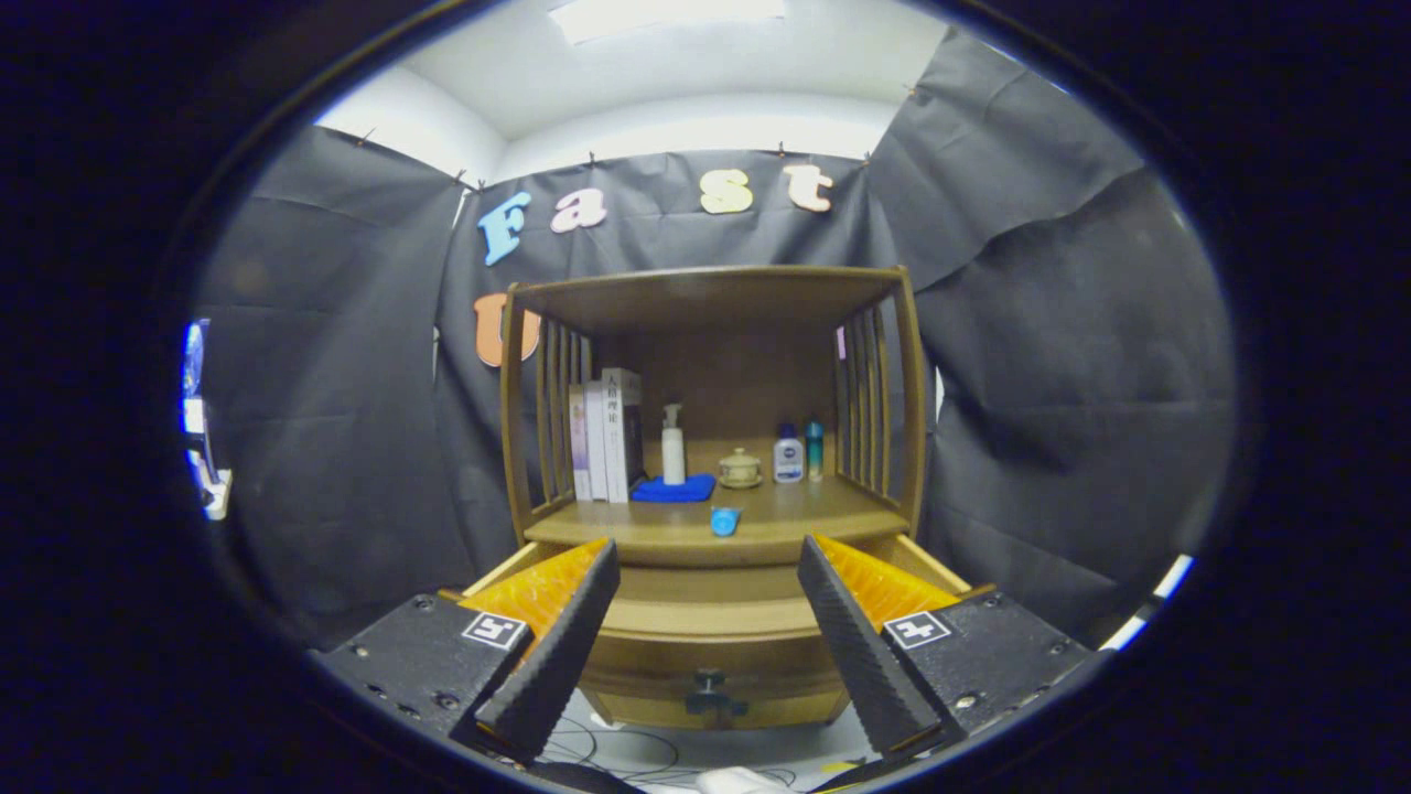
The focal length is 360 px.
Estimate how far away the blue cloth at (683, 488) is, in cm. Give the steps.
Real span ~ 15.2 cm
Edge pixels: (631, 493), (714, 486)
Span in pixels = sqrt((714 - 631)**2 + (493 - 486)**2) = 83 px
Depth = focal length * real span / span in pixels = 360 * 15.2 / 83 = 65.9 cm
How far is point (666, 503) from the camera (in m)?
0.59
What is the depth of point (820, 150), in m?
1.20
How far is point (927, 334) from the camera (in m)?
0.98
